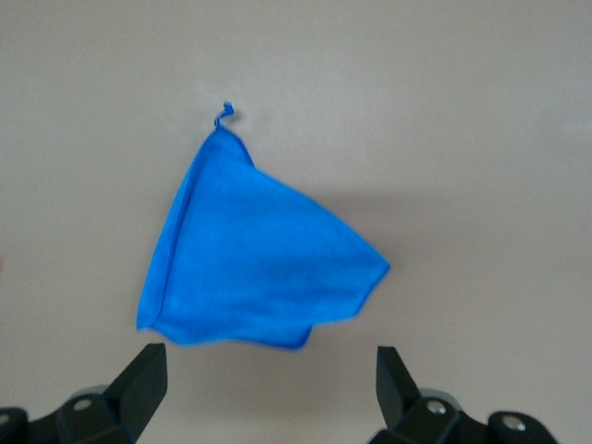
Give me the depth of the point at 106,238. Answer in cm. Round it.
46
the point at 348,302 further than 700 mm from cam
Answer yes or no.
no
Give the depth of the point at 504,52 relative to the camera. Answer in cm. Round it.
43
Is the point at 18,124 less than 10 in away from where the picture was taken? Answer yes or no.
no
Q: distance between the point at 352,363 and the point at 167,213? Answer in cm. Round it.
32
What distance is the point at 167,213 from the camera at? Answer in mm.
456
